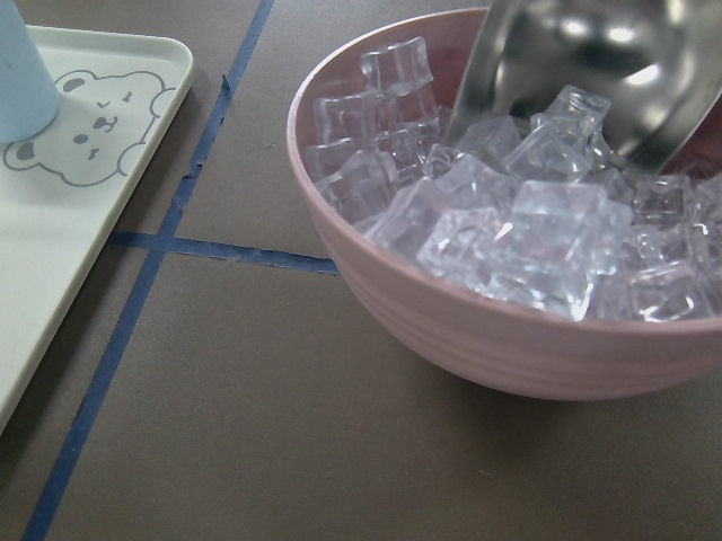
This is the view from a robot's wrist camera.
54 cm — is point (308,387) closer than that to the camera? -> yes
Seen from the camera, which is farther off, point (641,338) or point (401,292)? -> point (401,292)
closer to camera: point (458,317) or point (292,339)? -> point (458,317)
